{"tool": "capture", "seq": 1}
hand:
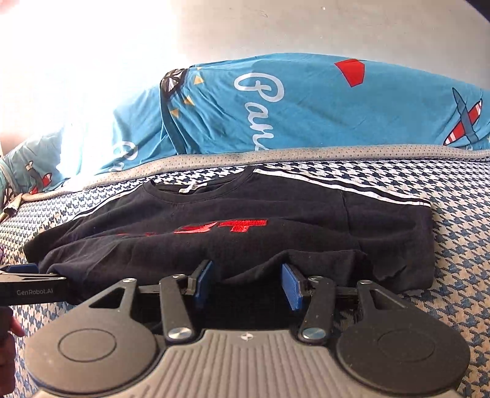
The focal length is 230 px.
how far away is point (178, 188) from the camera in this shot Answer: About 0.327 m
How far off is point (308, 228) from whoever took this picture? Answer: About 0.214 m
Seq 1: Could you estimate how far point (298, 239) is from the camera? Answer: About 0.200 m
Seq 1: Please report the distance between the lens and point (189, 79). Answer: About 0.356 m
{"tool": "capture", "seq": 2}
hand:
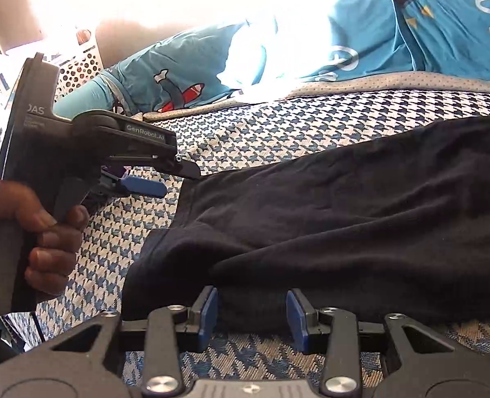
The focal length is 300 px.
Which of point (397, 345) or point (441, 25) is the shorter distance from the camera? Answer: Point (397, 345)
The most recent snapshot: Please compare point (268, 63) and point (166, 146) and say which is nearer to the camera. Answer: Point (166, 146)
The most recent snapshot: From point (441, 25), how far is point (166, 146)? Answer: About 0.428 m
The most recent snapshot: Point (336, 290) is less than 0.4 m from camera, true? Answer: Yes
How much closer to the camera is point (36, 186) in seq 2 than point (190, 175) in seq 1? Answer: 0.196 m
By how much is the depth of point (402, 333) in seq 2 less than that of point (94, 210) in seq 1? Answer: 0.257 m
